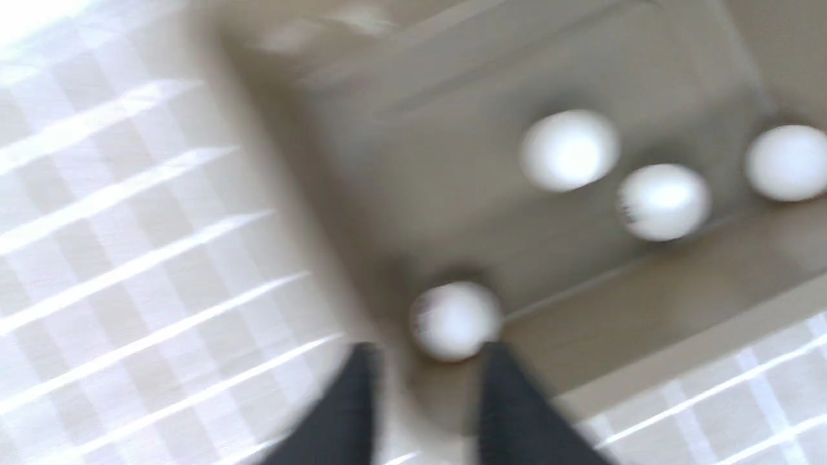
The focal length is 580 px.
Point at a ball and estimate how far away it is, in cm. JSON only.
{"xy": [664, 199], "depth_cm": 30.0}
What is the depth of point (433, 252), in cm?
32.5
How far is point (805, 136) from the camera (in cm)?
29.2
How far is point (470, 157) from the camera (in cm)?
32.6
